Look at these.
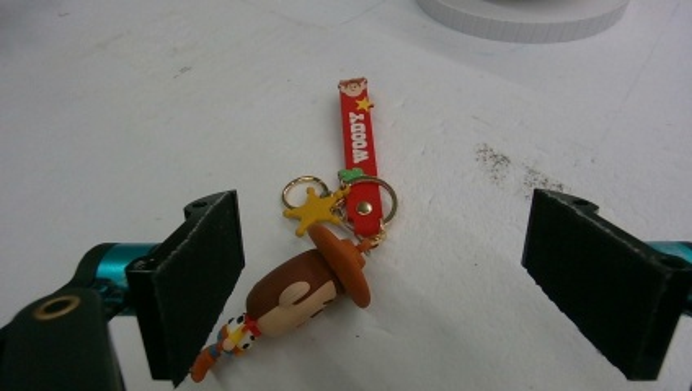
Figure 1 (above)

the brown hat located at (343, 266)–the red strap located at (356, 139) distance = 87mm
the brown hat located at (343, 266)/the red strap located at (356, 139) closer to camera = the brown hat
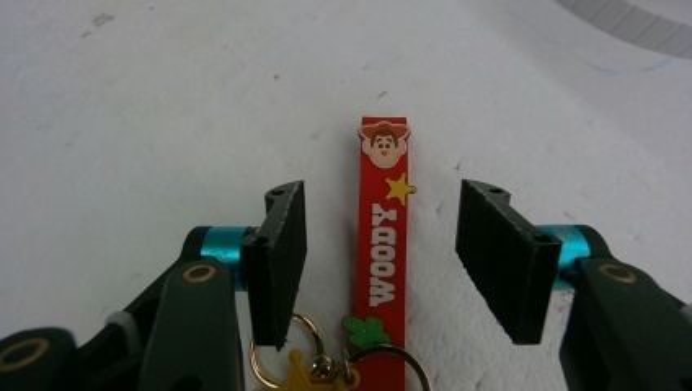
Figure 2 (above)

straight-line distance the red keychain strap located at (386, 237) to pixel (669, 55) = 155mm
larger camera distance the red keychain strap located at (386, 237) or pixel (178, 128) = pixel (178, 128)
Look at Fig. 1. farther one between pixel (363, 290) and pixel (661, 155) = pixel (661, 155)
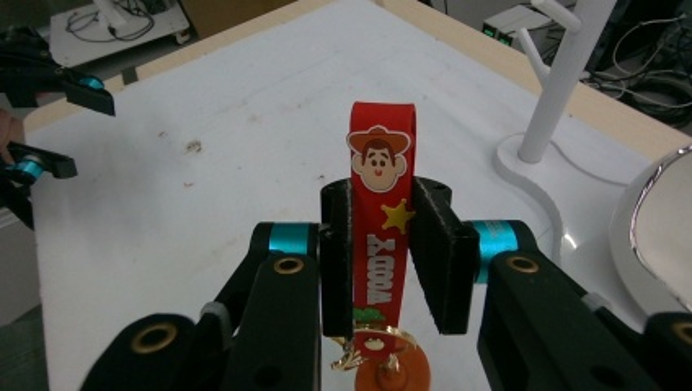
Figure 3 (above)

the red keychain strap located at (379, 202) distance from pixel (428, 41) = 419mm
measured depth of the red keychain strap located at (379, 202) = 110mm
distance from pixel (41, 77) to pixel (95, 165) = 117mm
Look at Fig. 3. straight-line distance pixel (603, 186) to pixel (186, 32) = 1895mm
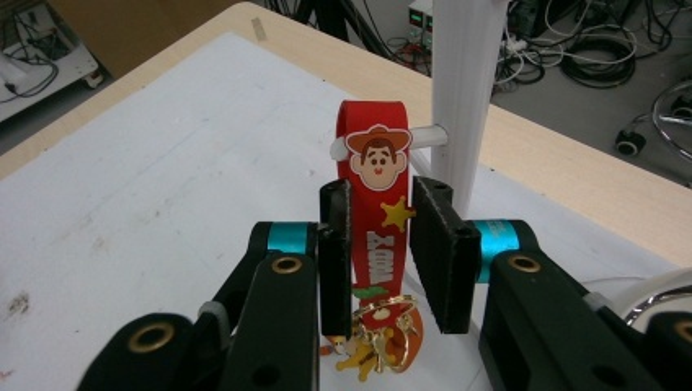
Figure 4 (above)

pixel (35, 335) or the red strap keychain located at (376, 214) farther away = pixel (35, 335)
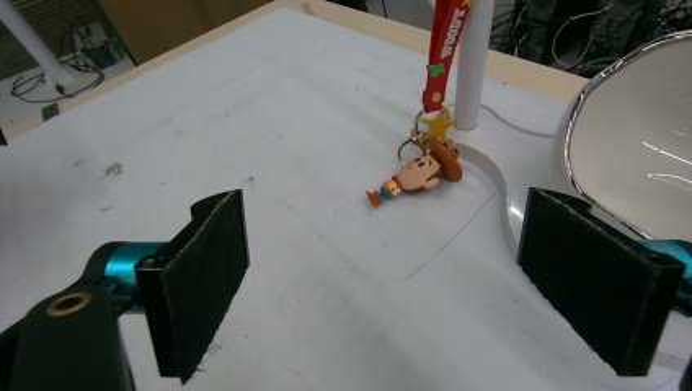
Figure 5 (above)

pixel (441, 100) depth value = 259mm
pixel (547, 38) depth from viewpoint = 1310mm
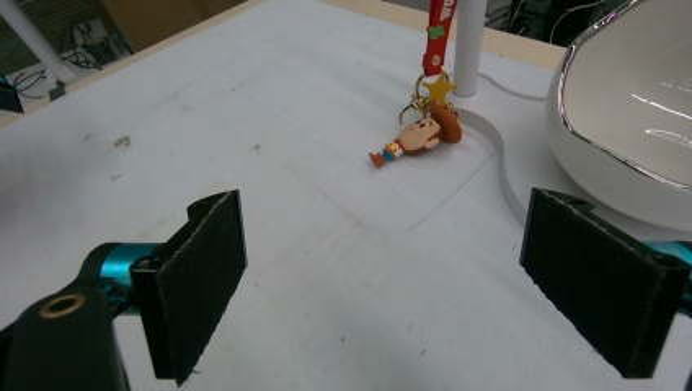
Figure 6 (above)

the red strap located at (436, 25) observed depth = 245mm
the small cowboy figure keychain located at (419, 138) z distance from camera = 269mm
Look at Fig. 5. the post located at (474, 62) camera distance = 248mm
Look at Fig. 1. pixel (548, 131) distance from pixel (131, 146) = 243mm
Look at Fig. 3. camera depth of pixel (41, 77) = 294mm
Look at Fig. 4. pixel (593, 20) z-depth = 1229mm
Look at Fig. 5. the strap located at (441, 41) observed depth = 223mm
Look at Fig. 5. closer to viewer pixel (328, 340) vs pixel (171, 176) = pixel (328, 340)
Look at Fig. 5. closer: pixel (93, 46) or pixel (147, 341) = pixel (147, 341)
